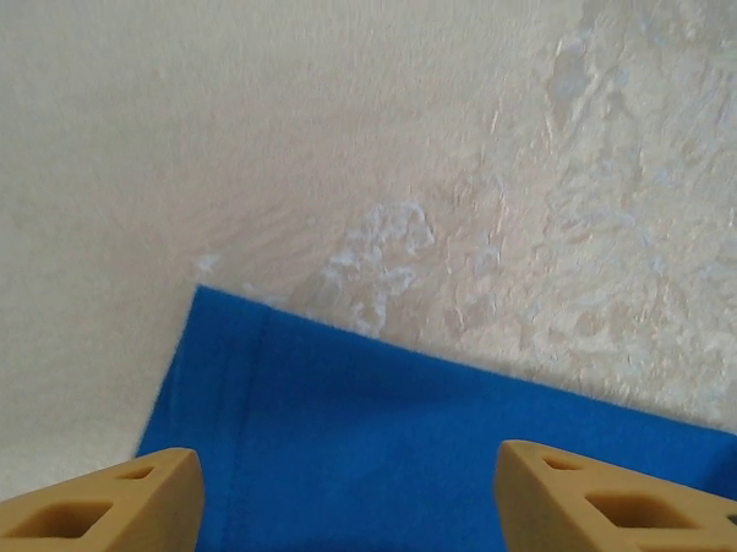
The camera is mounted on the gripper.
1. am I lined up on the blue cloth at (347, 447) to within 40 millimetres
yep
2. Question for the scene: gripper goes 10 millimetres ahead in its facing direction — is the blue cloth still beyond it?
yep
